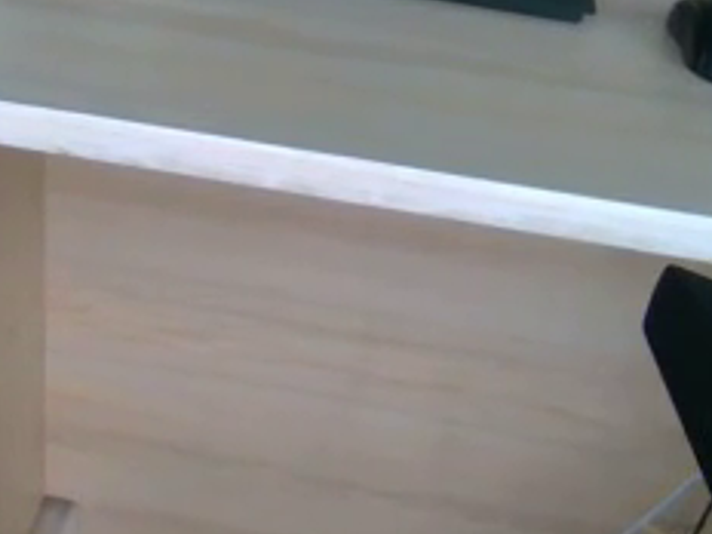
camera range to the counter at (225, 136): 37.4 centimetres
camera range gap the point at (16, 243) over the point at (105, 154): 43.7 centimetres
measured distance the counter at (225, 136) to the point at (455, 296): 55.3 centimetres
